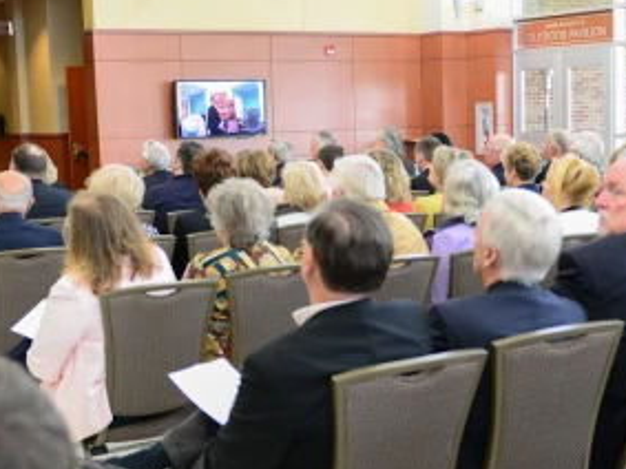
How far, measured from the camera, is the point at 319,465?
2721 millimetres

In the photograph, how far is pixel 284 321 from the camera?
4.41 meters

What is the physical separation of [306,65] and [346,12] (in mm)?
939

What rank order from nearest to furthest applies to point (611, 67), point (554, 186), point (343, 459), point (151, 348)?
point (343, 459) → point (151, 348) → point (554, 186) → point (611, 67)

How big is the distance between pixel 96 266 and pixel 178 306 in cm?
40

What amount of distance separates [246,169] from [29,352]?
2.83 meters

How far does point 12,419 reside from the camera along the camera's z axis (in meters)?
1.16

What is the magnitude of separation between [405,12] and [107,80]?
4.30 meters

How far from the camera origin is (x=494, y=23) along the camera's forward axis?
50.5 feet

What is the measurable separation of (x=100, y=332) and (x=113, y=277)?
0.22 meters

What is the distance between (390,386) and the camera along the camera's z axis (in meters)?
2.66

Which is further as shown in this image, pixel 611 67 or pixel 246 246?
pixel 611 67

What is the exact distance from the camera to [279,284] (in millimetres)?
4319

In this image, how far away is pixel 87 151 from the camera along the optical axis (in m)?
15.5

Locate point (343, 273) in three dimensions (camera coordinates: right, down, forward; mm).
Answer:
(79, 97, 2869)

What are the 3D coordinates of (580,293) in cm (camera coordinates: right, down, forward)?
(84, 18, 358)

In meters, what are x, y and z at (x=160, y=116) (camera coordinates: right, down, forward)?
(-1.86, -1.44, 14.42)

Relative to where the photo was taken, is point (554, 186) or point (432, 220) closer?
point (554, 186)

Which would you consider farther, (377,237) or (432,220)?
(432,220)

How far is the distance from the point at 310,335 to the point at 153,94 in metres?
11.9

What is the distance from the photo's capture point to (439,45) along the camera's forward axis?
618 inches

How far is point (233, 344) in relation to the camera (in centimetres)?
430

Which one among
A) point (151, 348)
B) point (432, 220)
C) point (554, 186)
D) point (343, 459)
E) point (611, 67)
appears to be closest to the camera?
point (343, 459)
